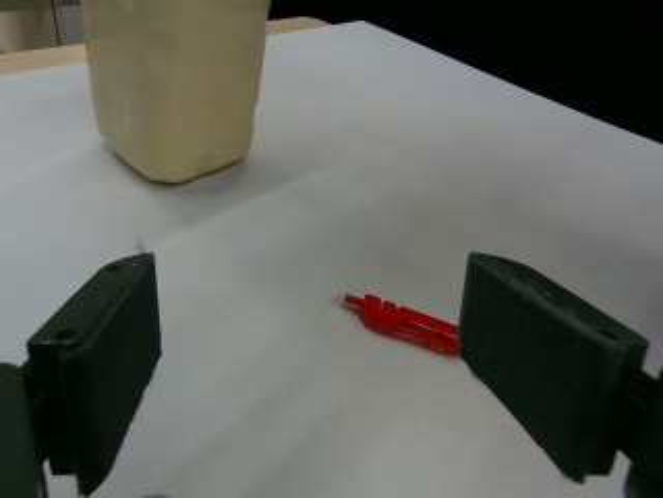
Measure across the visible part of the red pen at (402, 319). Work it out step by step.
True span ≈ 1.6 cm
Edges: (396, 339), (407, 308)
Span in pixels = √((407 - 396)² + (339 - 308)²) = 33 px
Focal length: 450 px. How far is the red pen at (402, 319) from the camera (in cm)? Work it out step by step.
Depth = focal length · true span / span in pixels = 450 · 1.6 / 33 = 21.8 cm
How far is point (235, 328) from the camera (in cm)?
20.9
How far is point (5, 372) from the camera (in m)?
0.065
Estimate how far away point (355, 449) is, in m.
0.175
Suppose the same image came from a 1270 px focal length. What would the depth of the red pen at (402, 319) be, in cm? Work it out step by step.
Depth = focal length · true span / span in pixels = 1270 · 1.6 / 33 = 61.6 cm
